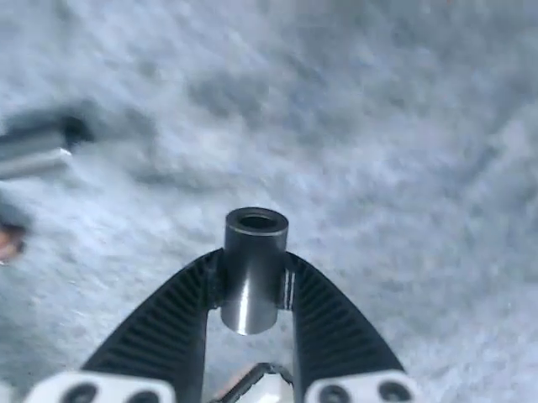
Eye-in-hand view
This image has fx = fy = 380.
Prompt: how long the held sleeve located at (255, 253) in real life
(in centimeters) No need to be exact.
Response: I make the held sleeve located at (255, 253) about 4 centimeters.

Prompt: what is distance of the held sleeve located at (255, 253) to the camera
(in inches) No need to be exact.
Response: Close to 4 inches.

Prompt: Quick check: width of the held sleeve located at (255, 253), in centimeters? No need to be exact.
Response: Looks like 2 centimeters.

